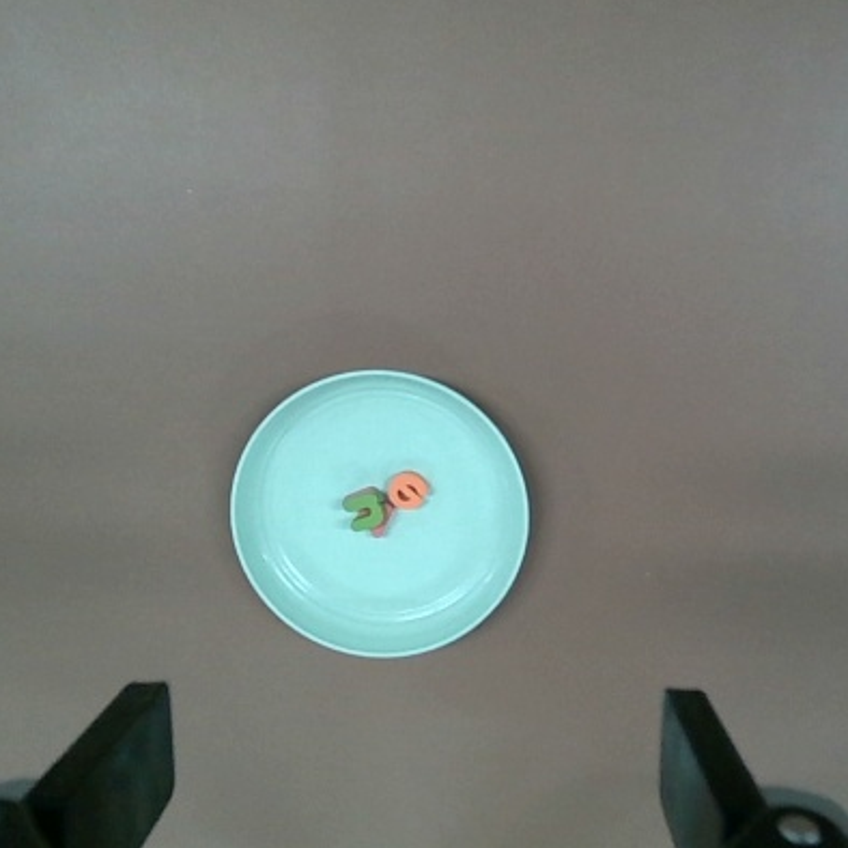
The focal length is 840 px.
How far do I shift left or right to line up with the green plate at x=304, y=571 in centimetres? left: 10.7
What's the depth to the green plate at x=304, y=571 in centimetres? Leave out the unit. 58.2
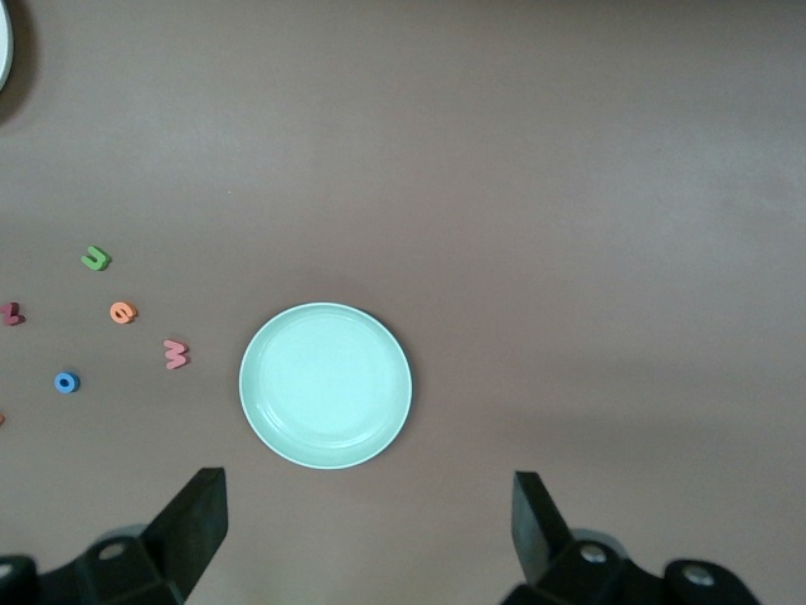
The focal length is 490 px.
How far do I shift left or right to line up with the green plate at x=326, y=385 in centimetres? left: 8.0
What's the depth to the green plate at x=326, y=385 in centimetres? Leave out the unit. 58.0
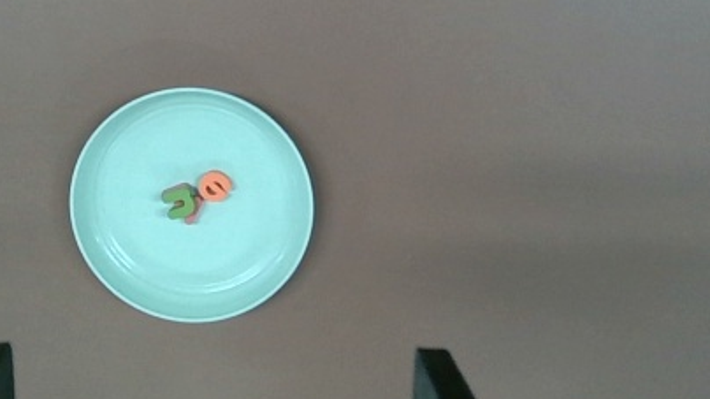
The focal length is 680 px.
How far do I shift left or right to line up with the green plate at x=122, y=217 in centimetres? left: 10.6
What's the depth to the green plate at x=122, y=217 in centimetres? Leave out the unit. 57.7
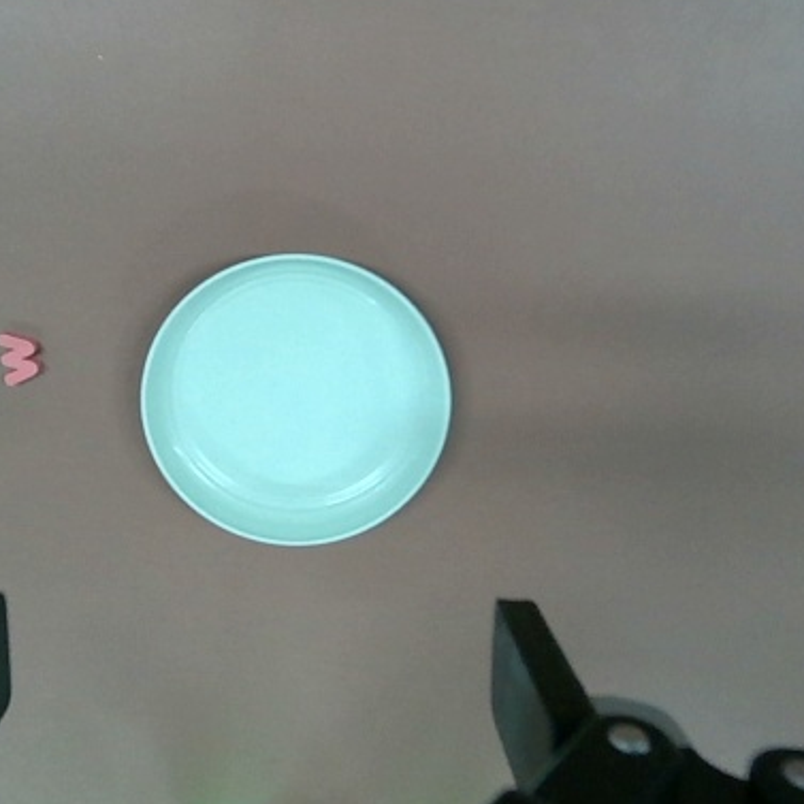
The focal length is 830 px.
How far do I shift left or right to line up with the green plate at x=297, y=399 in centimetres? right: 0.4
What's the depth to the green plate at x=297, y=399 in centimetres? Leave out the unit. 55.3
